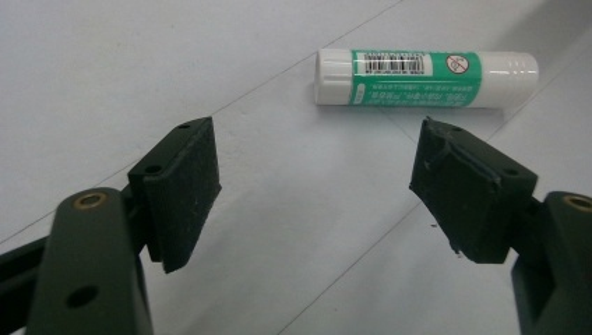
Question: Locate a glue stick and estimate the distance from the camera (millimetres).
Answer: [426, 77], 130 mm

